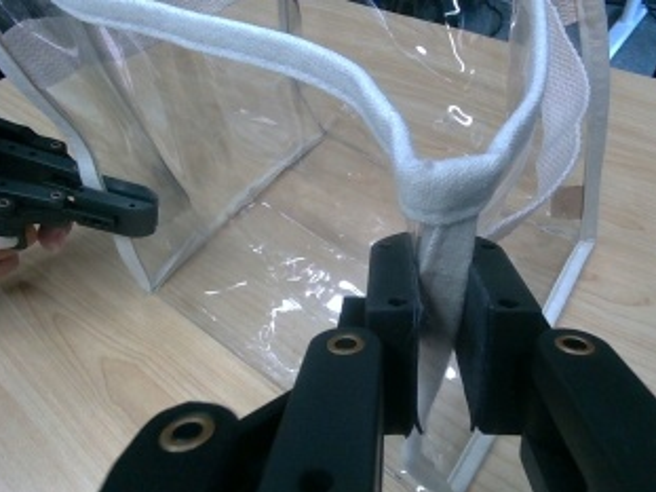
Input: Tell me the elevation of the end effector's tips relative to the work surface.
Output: 0.163 m
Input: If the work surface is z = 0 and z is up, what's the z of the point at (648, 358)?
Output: 0.000 m
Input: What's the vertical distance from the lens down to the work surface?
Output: 0.256 m
